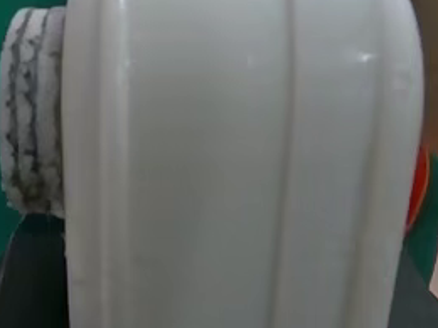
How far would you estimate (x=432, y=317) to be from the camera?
70 millimetres

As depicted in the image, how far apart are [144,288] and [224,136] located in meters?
0.015

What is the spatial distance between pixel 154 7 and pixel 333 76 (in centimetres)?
1.7

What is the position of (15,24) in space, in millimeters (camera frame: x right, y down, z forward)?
(-21, -15, 68)

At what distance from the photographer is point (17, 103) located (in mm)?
66

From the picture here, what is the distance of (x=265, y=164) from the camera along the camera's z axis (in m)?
0.058

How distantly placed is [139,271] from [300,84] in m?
0.021

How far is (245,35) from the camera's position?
0.059 m

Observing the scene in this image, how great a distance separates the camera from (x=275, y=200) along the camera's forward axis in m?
0.059

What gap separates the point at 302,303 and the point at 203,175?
0.014 m

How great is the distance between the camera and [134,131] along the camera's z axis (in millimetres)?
57

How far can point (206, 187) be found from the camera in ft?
0.190

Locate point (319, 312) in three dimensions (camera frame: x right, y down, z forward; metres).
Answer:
(0.009, 0.013, 0.059)

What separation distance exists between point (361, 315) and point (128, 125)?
0.026 metres

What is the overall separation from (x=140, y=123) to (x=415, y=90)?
0.025 meters

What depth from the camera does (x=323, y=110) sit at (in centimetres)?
5.9

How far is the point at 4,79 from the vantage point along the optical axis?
2.64 inches

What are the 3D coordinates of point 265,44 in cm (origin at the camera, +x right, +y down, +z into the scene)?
(0.4, -1.0, 5.9)
